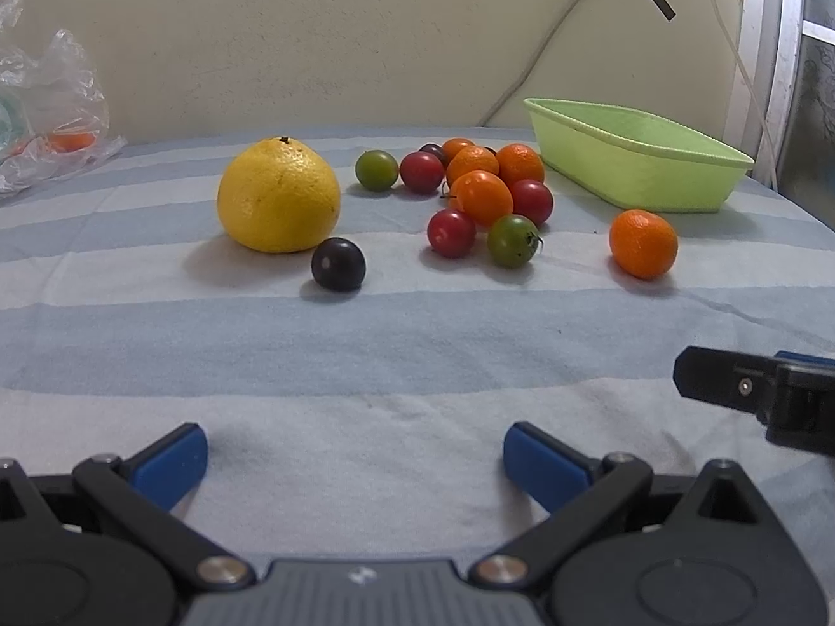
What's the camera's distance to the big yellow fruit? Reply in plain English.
Seen from the camera, the big yellow fruit lies at a depth of 8.6 inches.
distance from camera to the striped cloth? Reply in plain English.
In camera coordinates, the striped cloth has a depth of 7.8 inches.
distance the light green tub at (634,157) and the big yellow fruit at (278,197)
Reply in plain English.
The estimated distance from the big yellow fruit at (278,197) to the light green tub at (634,157) is 9.0 inches.
